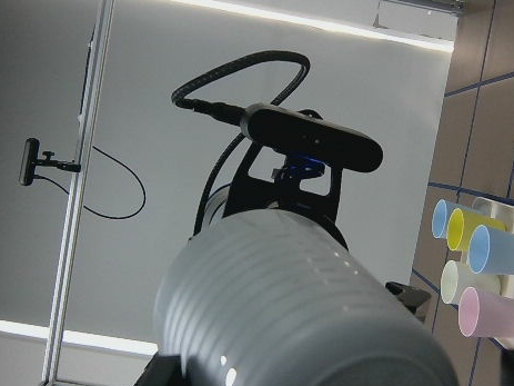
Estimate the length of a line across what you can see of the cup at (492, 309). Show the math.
True size: about 6.3 cm
Edges: (492, 336), (493, 293)
Size in pixels = sqrt((493 - 492)^2 + (336 - 293)^2) = 43 px
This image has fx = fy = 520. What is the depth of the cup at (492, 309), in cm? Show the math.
Depth = focal length * true size / size in pixels = 520 * 6.3 / 43 = 76.2 cm
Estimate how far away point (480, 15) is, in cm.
122.7
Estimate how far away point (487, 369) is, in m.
0.886
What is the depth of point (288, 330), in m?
0.126
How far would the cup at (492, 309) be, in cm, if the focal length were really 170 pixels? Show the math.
Depth = focal length * true size / size in pixels = 170 * 6.3 / 43 = 24.9 cm
